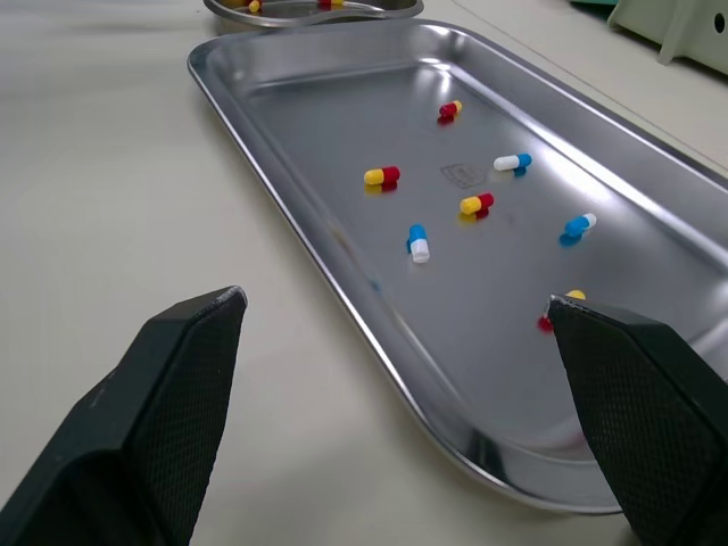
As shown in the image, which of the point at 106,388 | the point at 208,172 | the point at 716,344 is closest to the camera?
the point at 106,388

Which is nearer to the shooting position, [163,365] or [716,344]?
[163,365]

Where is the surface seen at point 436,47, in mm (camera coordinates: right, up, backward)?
(55, 174, -337)

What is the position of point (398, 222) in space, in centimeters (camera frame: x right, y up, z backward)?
(1.6, 2.5, -21.1)

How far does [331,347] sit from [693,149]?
313 millimetres

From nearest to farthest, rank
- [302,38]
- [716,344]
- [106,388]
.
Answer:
[106,388] < [716,344] < [302,38]

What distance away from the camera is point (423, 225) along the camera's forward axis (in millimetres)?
212

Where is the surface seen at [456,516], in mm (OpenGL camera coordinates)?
(27, -71, -129)

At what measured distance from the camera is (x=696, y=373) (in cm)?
6.5

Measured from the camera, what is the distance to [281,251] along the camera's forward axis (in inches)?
7.86

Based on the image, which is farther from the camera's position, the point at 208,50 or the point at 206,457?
the point at 208,50

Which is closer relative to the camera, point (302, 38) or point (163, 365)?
point (163, 365)

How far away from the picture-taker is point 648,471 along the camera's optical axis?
0.223ft

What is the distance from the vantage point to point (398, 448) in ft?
0.47

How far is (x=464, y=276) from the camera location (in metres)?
0.19

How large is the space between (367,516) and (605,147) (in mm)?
244

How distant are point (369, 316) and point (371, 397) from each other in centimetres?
3.4

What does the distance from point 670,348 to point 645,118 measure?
0.35 meters

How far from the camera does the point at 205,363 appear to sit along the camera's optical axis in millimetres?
77

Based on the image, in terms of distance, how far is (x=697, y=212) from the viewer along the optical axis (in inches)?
8.95

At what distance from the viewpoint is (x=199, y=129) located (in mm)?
261

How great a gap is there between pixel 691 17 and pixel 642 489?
0.50 m

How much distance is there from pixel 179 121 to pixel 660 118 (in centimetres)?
35.3
